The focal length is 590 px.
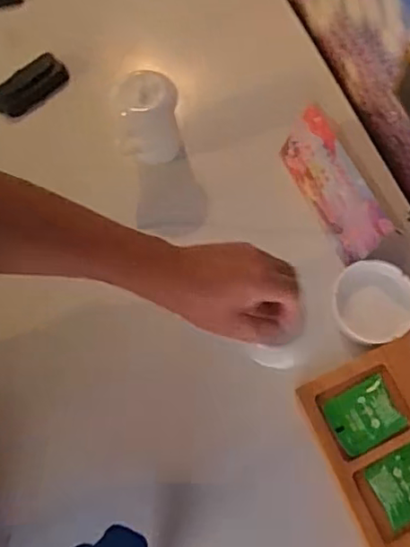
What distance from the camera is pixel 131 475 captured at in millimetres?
687

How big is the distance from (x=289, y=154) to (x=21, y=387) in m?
0.434

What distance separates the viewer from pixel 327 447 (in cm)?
64.4

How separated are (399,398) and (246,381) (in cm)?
17.6

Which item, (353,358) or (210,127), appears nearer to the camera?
(353,358)

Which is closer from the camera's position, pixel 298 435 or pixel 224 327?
pixel 224 327

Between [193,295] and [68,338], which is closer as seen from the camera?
[193,295]

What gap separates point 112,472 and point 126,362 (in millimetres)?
121

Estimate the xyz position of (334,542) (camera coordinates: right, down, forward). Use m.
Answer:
(0.134, 0.273, 0.609)

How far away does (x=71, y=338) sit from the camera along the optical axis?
2.403 ft

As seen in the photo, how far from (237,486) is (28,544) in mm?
218

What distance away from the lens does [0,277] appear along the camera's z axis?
2.455 feet

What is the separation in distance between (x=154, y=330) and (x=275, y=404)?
0.170 meters

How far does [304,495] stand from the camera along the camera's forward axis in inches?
25.08

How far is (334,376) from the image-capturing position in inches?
26.20

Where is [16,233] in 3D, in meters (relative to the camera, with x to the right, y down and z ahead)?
(-0.151, -0.035, 0.521)

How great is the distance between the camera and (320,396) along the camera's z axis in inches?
26.04

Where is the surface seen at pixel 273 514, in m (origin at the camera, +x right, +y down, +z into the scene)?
(0.075, 0.254, 0.641)

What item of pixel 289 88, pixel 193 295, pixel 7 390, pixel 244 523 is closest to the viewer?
pixel 193 295

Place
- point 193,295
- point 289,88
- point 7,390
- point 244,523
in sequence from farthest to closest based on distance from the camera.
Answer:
1. point 289,88
2. point 7,390
3. point 244,523
4. point 193,295

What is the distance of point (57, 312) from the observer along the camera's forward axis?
0.738 meters

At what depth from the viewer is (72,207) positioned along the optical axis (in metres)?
0.539

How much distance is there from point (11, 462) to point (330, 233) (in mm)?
450
